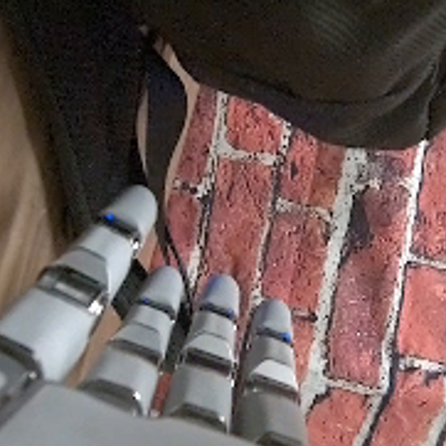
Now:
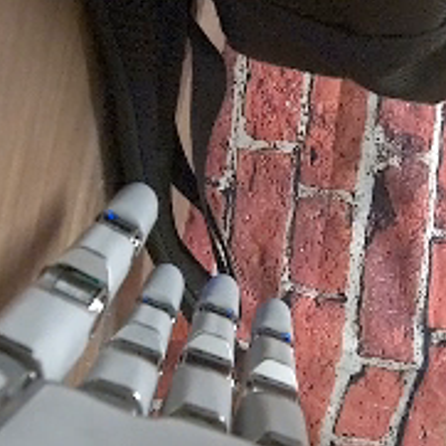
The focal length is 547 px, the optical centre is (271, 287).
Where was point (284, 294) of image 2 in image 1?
[254, 308]
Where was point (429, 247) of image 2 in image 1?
[404, 272]
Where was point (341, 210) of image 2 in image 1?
[317, 228]
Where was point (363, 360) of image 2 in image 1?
[329, 382]
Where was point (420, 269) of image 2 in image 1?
[392, 294]
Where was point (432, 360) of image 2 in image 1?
[398, 387]
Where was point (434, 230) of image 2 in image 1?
[410, 255]
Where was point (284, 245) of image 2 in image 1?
[258, 258]
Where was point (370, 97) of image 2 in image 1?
hidden
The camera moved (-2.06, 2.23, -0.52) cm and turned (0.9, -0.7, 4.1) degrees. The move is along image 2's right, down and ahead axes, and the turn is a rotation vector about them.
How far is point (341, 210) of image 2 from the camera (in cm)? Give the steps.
Same point in image 1: (317, 228)
Lens distortion: small, but non-square pixels can throw off triangulation
Depth by eye ≈ 54.5 cm
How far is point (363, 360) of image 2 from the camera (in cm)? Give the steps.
Same point in image 1: (329, 382)
Lens distortion: small, but non-square pixels can throw off triangulation
Depth by eye ≈ 52.9 cm
